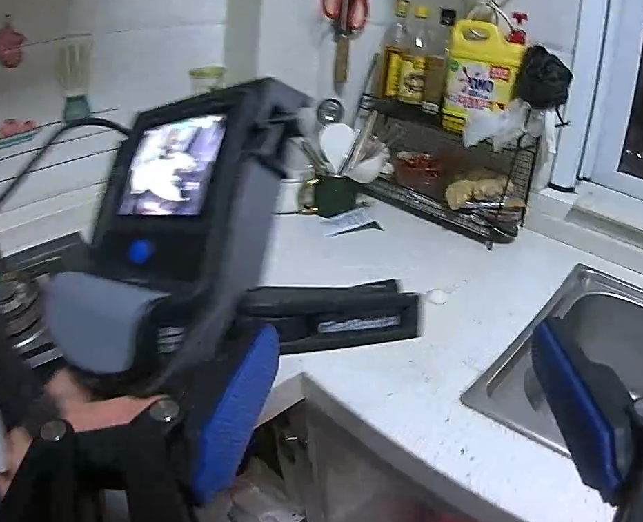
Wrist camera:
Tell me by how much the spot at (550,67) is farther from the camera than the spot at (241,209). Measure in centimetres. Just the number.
43.4

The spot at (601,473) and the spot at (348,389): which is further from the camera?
spot at (348,389)

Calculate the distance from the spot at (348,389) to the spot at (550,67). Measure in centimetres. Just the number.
58.1

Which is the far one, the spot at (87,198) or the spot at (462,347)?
spot at (87,198)

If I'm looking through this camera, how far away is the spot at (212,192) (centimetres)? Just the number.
12.8

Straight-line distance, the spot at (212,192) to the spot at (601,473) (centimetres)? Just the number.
12.8

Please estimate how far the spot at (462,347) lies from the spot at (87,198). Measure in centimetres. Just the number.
71.9

